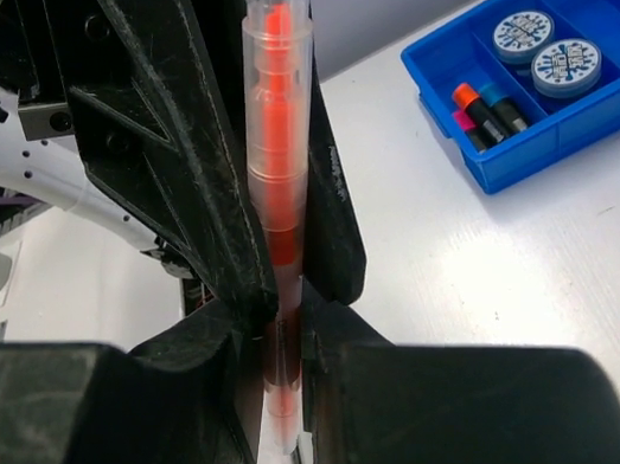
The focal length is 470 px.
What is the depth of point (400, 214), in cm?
56.8
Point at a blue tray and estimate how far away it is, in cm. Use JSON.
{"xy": [577, 130], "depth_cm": 46.8}
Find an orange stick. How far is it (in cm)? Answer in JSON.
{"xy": [275, 160], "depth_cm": 8.3}
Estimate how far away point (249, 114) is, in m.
0.082
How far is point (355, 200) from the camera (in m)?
0.607
